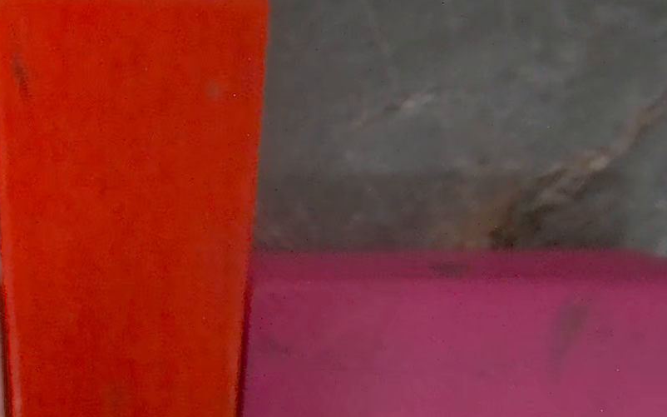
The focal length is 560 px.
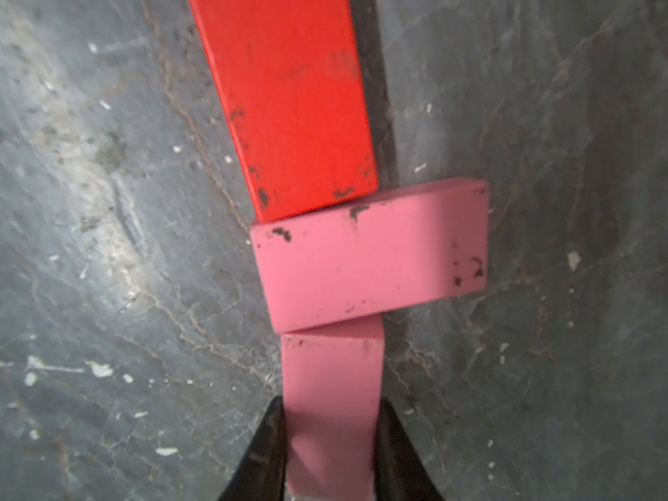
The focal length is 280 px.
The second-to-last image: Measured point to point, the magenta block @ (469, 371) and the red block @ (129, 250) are 45mm apart.
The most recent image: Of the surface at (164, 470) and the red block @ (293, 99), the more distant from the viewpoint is the surface at (164, 470).
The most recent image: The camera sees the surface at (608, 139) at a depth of 89mm.
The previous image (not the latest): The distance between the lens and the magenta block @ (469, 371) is 78mm.
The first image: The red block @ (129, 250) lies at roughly 57mm from the camera.
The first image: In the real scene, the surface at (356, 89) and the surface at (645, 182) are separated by 45mm, point to point.
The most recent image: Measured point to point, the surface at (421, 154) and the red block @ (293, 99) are 41mm apart.
